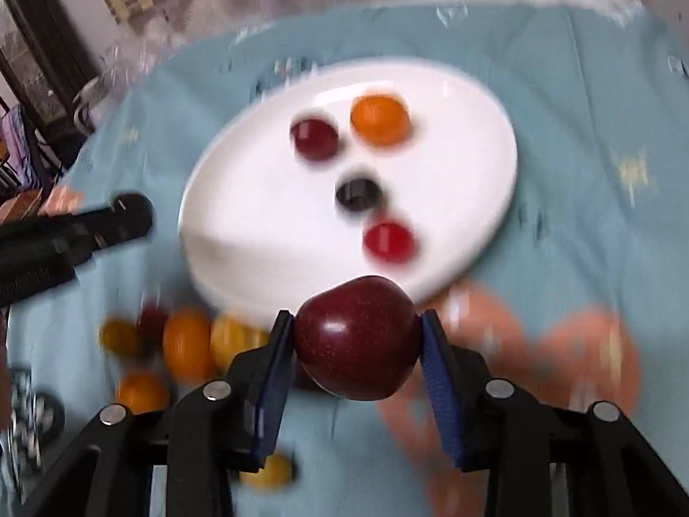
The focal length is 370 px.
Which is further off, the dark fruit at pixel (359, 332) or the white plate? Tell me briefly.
I think the white plate.
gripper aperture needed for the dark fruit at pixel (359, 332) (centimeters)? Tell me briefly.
My estimate is 3.8 cm.
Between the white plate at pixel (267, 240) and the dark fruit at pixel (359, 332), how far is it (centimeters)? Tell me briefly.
approx 18.0 cm
